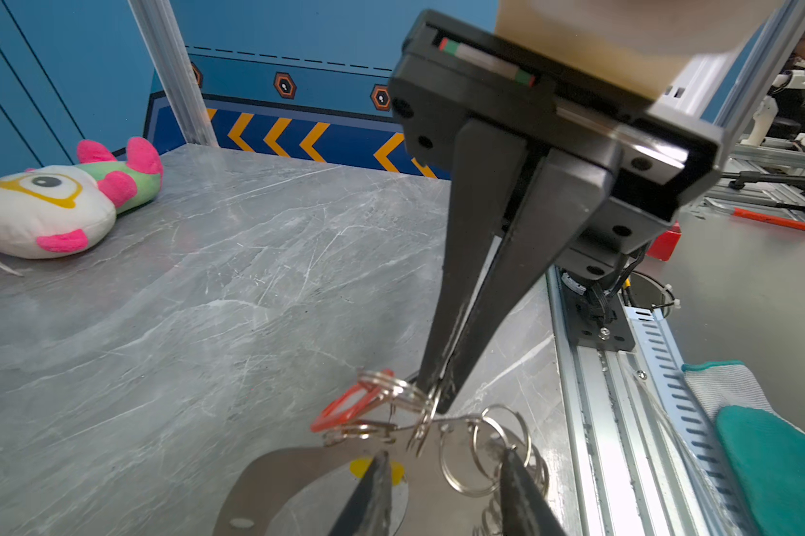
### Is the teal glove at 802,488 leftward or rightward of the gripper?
right

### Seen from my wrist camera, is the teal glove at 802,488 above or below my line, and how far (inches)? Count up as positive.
-5.9

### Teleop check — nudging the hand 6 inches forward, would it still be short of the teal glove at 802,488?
Nope

